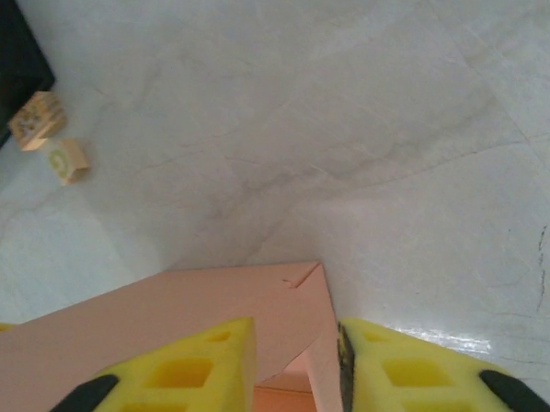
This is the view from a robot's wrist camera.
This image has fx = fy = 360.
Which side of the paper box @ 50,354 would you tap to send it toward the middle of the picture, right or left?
left
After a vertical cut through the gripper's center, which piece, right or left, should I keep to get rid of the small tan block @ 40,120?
right
